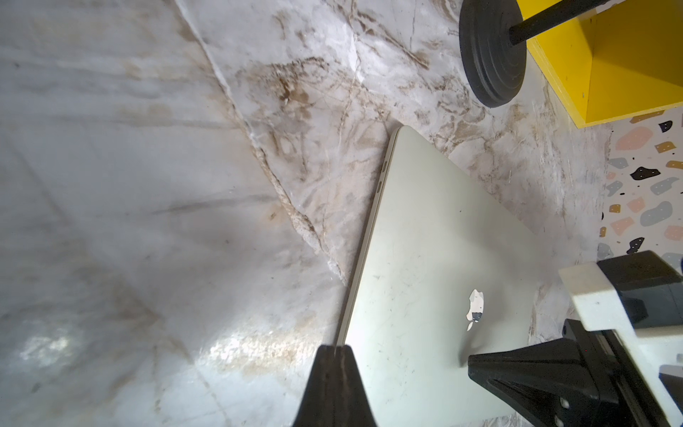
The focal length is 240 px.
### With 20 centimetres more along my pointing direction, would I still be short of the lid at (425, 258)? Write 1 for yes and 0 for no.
0

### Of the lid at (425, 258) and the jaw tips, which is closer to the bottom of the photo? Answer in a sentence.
The jaw tips are nearer the bottom of the photo than the lid at (425, 258).

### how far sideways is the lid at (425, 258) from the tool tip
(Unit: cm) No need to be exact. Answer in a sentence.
The lateral shift required before the jaws line up with the lid at (425, 258) is 7 centimetres to the right.

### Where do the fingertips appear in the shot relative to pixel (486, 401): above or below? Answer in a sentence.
In the shot, the fingertips are above pixel (486, 401).

